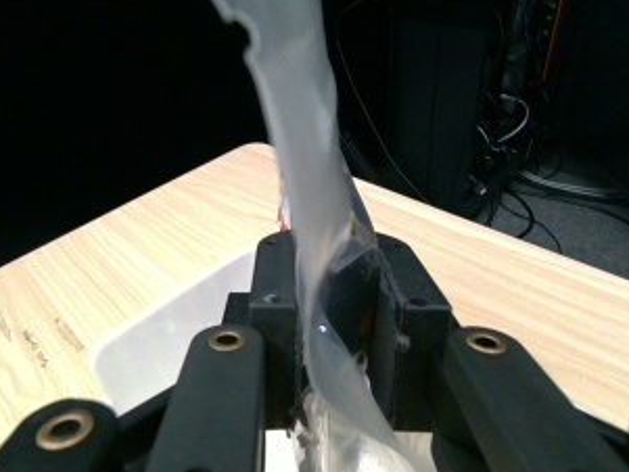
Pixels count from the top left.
Is the spot at 389,228 less than 200 mm out from the lens?
A: Yes
B: No
Answer: B
What's the depth of the spot at 366,297 in this frame?
A: 29 mm
B: 90 mm
C: 51 mm
D: 17 mm
Answer: B
Estimate depth: the spot at 159,159.
A: 931 mm
B: 1549 mm
Answer: A
From this vantage point, how far off is the spot at 15,418?
A: 285 mm
B: 764 mm
C: 466 mm
Answer: A
